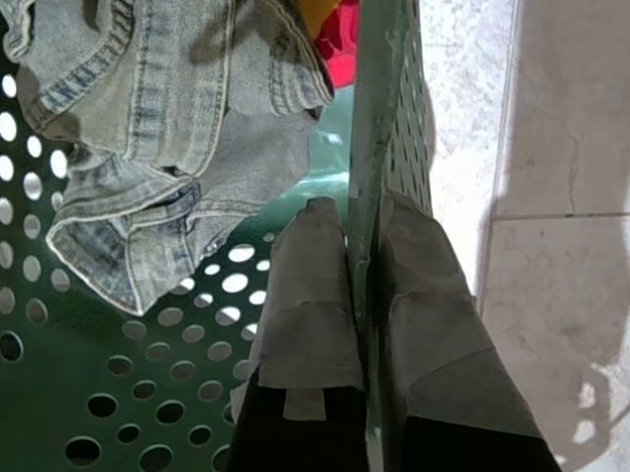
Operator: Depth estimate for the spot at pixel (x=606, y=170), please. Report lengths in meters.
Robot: 0.513 meters
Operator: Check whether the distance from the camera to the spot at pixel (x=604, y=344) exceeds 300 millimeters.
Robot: yes
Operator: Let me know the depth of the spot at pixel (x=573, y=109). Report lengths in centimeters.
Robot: 48.9 centimeters
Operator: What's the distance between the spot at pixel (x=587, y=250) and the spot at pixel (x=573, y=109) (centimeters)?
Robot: 12.8 centimeters
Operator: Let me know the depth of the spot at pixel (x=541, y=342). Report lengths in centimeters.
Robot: 59.3 centimeters
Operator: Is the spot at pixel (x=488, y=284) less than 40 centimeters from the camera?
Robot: no
